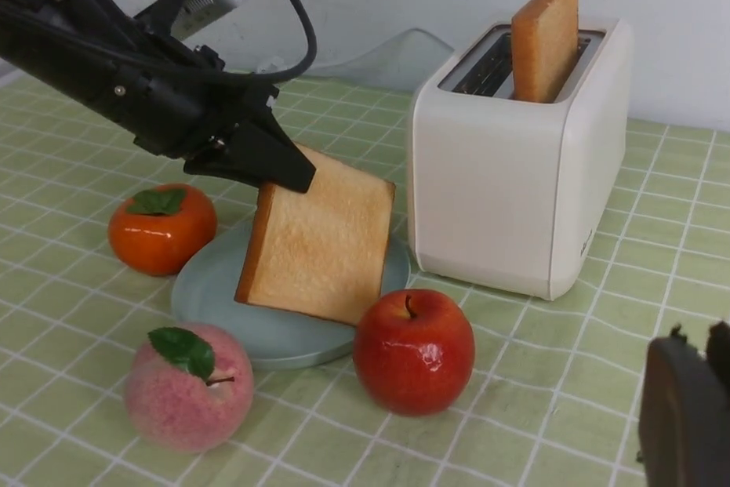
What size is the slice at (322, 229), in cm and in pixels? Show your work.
True size ≈ 11.0 cm
Edge pixels: (303, 313), (338, 161)
Size in pixels = √((338 − 303)² + (313 − 161)²) = 156 px
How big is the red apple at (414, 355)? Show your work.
True size ≈ 7.9 cm
Edge pixels: (414, 288), (414, 416)
Size in pixels = 416 − 288 = 128 px
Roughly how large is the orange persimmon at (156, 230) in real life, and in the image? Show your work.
True size ≈ 8.4 cm
Edge pixels: (124, 262), (198, 190)
Size in pixels = √((198 − 124)² + (262 − 190)²) = 103 px
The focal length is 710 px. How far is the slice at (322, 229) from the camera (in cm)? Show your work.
Distance = focal length × true size / size in pixels = 710 × 11.0 / 156 = 50.1 cm
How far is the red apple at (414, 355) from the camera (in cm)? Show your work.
Distance = focal length × true size / size in pixels = 710 × 7.9 / 128 = 43.8 cm
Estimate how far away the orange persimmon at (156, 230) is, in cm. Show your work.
Distance = focal length × true size / size in pixels = 710 × 8.4 / 103 = 57.9 cm
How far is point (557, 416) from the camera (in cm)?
45.8
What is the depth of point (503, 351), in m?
0.511
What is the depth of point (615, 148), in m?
0.594
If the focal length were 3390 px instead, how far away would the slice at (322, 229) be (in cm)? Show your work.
Distance = focal length × true size / size in pixels = 3390 × 11.0 / 156 = 239.0 cm
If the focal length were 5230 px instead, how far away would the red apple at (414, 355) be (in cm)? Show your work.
Distance = focal length × true size / size in pixels = 5230 × 7.9 / 128 = 322.8 cm
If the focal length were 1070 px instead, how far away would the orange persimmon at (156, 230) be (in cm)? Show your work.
Distance = focal length × true size / size in pixels = 1070 × 8.4 / 103 = 87.3 cm
